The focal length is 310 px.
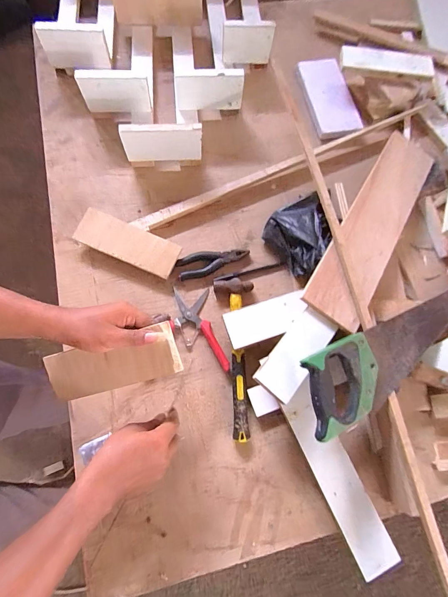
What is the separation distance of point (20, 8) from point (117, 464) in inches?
87.40

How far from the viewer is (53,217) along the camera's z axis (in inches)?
24.31

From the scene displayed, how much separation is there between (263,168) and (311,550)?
4.045 ft

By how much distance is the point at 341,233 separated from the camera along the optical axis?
1.852 ft

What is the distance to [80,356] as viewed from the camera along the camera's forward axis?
0.45 m

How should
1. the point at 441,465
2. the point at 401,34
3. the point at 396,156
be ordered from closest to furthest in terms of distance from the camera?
the point at 441,465
the point at 396,156
the point at 401,34

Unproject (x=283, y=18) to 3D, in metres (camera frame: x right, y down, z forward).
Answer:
(0.160, -0.751, 0.827)

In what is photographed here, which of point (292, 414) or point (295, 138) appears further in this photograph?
point (295, 138)

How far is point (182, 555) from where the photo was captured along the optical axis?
0.48 m

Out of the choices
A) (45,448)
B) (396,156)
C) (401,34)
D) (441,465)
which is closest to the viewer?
(441,465)

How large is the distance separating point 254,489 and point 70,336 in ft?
1.26

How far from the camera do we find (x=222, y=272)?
0.61 metres

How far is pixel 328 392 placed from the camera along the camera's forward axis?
0.44m

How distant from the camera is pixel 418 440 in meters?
0.54

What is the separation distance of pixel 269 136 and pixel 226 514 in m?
0.78

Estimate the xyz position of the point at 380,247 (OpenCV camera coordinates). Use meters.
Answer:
(0.291, -0.094, 0.572)

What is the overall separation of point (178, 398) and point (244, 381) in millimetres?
120

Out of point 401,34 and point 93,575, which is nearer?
point 93,575

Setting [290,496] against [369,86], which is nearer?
[290,496]

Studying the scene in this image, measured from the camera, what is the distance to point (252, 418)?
0.54 meters

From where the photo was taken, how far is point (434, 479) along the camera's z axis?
1.699 feet

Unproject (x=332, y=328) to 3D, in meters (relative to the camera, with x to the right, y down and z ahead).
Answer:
(0.184, 0.050, 0.521)

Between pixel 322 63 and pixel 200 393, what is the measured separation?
0.81 meters
